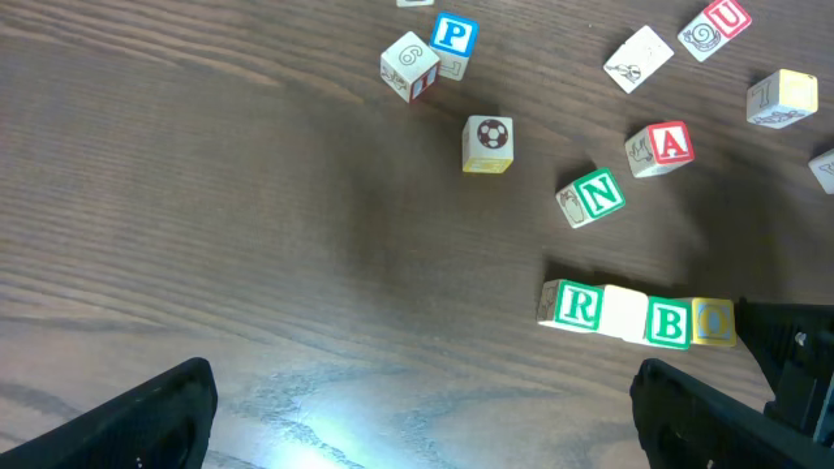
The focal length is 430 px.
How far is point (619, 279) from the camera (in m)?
0.305
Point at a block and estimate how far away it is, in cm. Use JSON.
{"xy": [644, 52], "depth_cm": 30.7}
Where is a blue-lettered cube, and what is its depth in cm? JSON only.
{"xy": [456, 30], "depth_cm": 29.6}
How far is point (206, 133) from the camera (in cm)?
29.9
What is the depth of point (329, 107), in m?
0.310
